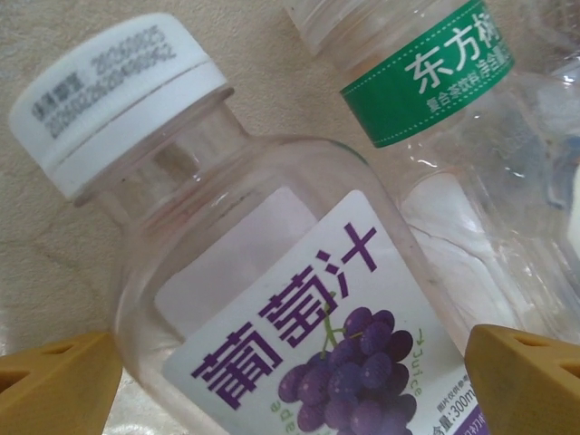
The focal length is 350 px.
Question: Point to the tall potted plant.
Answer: no tall potted plant in view

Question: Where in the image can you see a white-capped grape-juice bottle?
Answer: 272,271

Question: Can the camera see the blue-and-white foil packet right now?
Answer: nope

